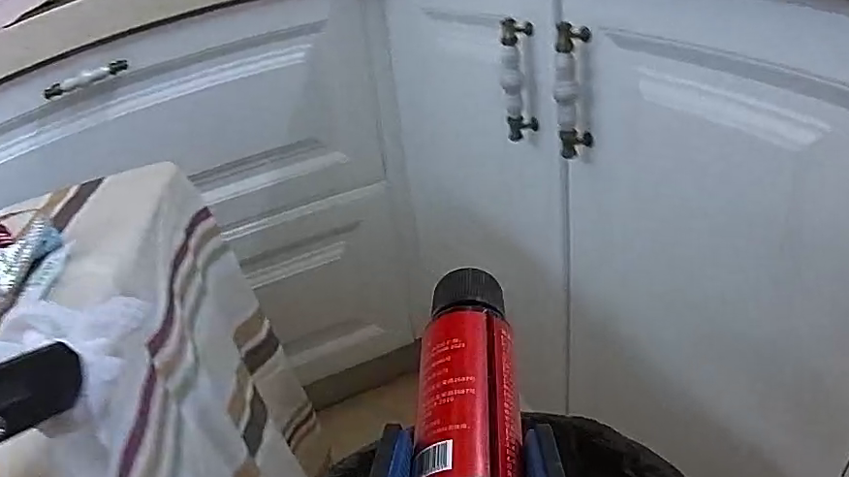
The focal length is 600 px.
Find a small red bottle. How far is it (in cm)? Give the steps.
Location: (469, 394)
Endpoints: (417, 404), (518, 407)
Apparent span = √((518 − 417)² + (407 − 404)²) = 101 px
Actual span ≈ 2.2 cm
Depth = focal length × actual span / apparent span = 600 × 2.2 / 101 = 13.1 cm
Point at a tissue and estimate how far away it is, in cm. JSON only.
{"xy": [106, 340], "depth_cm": 26.9}
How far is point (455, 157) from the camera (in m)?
0.74
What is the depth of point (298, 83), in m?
0.77
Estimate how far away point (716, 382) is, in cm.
45.6
